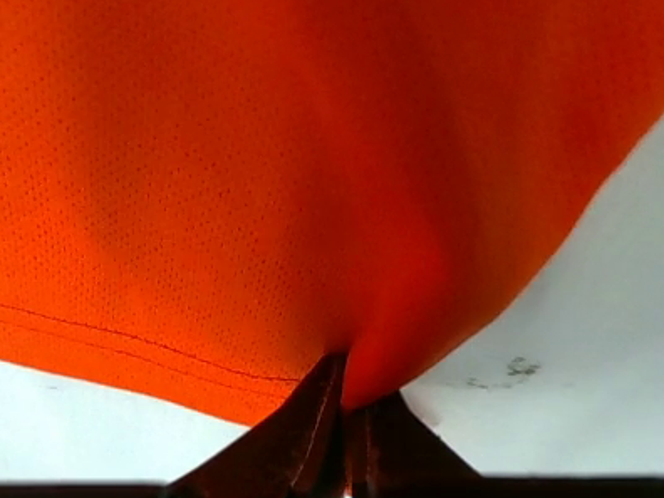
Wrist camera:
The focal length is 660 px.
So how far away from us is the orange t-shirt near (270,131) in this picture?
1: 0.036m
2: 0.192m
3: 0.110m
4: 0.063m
3
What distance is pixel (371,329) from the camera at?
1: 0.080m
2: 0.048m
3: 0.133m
3
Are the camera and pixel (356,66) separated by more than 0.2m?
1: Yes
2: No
2
